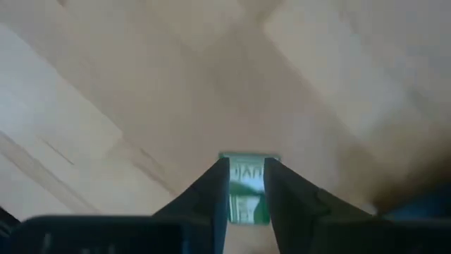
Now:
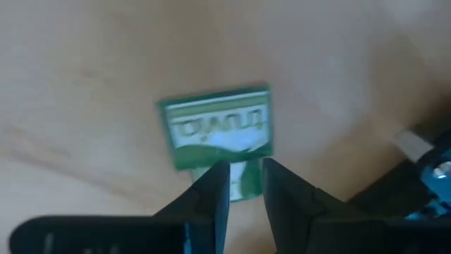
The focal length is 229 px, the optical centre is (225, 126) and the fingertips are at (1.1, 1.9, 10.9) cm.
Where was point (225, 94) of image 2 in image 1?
[255, 155]
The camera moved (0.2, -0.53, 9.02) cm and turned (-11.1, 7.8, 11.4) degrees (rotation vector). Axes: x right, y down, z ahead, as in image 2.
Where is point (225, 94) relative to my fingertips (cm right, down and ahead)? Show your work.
Same point in image 1: (255, 155)
Lens distortion: small, but the shift is too small to rely on once the turn is undone
Estimated depth ≈ 9.9 cm
Right of the camera = (x - centre x) * depth / focal length = (225 - 225) * 9.9 / 229 = 0.0 cm
Down from the camera = (y - centre y) * depth / focal length = (94 - 126) * 9.9 / 229 = -1.4 cm
From the fingertips = (right, down, depth) - fingertips = (0.0, -1.4, 9.9) - (1.1, 1.9, 10.9) = (-1.1, -3.3, -1.0) cm
Would the fingertips close on that exact spot? no
